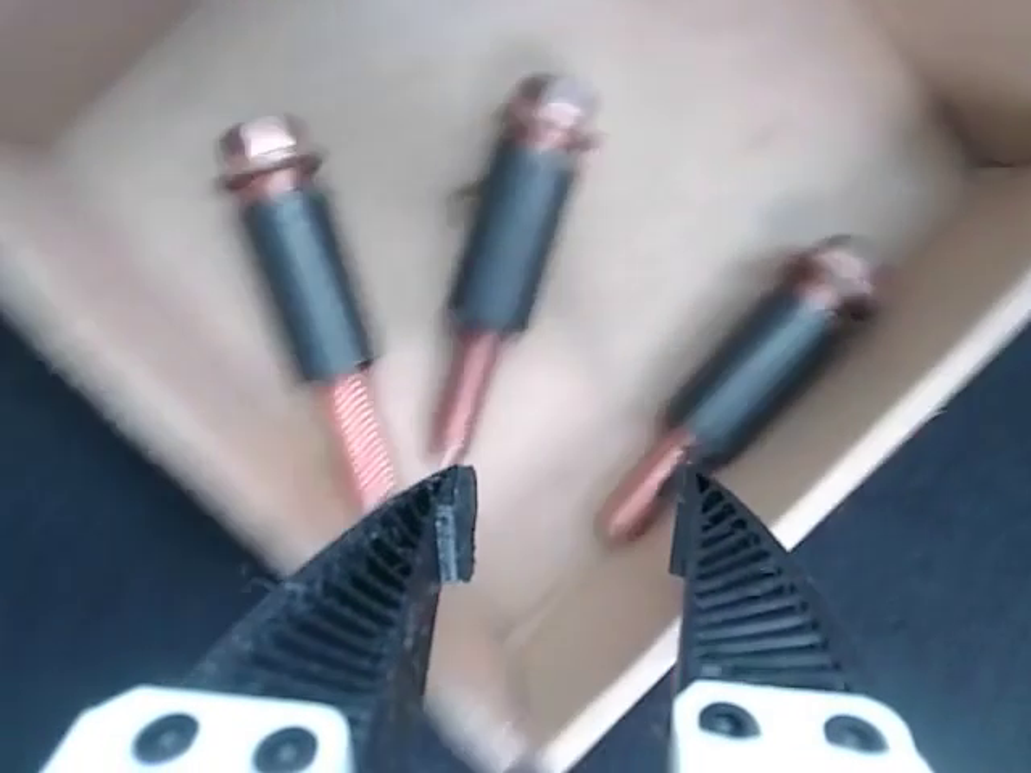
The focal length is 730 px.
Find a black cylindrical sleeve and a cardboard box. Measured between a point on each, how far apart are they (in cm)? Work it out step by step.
Black cylindrical sleeve: at (292, 232), depth: about 15.5 cm
Cardboard box: at (770, 128), depth: about 16.8 cm
Difference in the image plane: about 10.9 cm
Depth difference = 16.8 - 15.5 = 1.3 cm
Straight-line distance = sqrt(difference in the image plane^2 + depth difference^2) = sqrt(10.9^2 + 1.3^2) = 11.0 cm
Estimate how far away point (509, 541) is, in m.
0.17
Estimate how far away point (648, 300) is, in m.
0.17
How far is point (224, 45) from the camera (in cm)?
15.9
